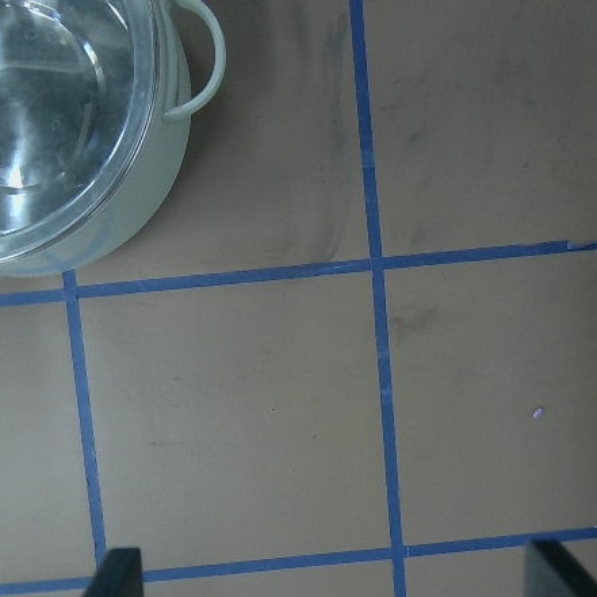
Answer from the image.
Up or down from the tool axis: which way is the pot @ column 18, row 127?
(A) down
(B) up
(B) up
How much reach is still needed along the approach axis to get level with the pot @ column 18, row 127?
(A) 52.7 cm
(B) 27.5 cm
(B) 27.5 cm
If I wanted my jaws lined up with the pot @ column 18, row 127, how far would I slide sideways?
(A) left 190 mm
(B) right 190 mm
(A) left 190 mm
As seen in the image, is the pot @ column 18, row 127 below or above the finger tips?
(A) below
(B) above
(B) above
